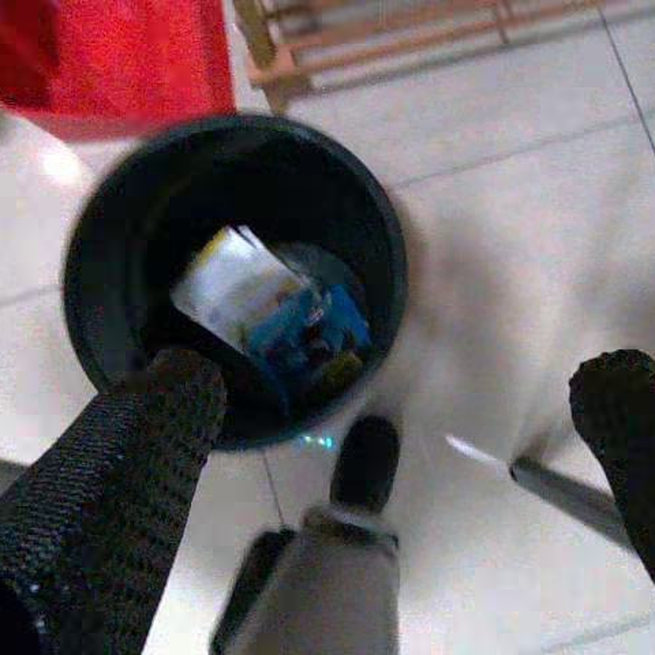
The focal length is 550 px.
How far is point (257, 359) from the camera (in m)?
0.571
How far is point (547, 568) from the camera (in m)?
0.614
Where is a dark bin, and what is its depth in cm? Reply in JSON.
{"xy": [142, 244], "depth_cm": 50.4}
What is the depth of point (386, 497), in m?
0.617
